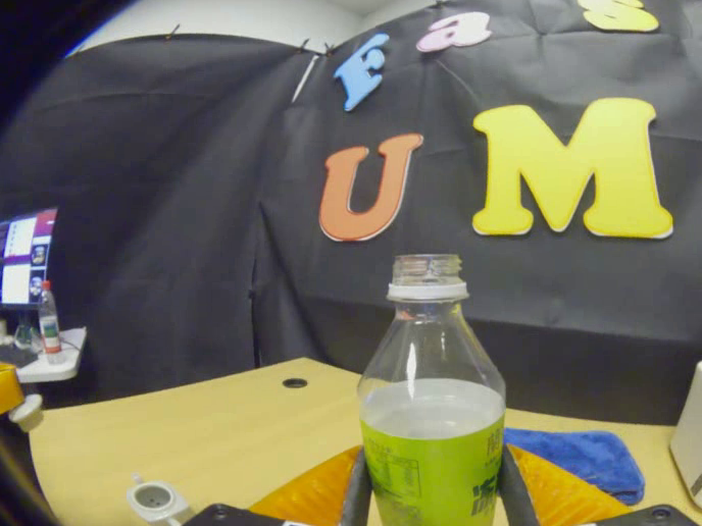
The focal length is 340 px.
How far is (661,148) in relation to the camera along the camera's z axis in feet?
1.016

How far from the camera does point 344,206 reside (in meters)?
0.855

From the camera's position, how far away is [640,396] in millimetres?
303

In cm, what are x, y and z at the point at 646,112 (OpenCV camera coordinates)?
(46.2, -33.4, 32.8)

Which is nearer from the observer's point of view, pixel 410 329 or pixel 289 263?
pixel 410 329

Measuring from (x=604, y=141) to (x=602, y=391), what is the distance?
18.92 inches

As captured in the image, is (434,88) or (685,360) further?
(434,88)

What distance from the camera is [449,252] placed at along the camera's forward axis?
0.588 m

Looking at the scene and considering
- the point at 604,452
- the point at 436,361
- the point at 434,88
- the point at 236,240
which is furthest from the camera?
the point at 236,240

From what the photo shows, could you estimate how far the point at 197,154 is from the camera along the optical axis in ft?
3.274

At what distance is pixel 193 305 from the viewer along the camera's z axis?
3.171ft

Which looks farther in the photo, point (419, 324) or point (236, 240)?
point (236, 240)

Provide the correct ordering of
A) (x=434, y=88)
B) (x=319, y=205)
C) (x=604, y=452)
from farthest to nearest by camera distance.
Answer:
(x=319, y=205)
(x=434, y=88)
(x=604, y=452)

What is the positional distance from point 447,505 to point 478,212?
55.2 cm

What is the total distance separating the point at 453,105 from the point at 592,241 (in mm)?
480

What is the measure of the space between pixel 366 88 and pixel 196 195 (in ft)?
2.194

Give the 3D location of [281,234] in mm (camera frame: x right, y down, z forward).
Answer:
(-233, -107, 1057)

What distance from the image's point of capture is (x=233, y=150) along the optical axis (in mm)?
1093

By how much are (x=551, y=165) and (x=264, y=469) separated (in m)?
0.688

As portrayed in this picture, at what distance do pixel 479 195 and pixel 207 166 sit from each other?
3.011 feet

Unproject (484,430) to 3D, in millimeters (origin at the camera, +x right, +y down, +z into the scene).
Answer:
(43, 65, 91)

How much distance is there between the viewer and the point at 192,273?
977mm

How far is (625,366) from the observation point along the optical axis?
32.5 centimetres
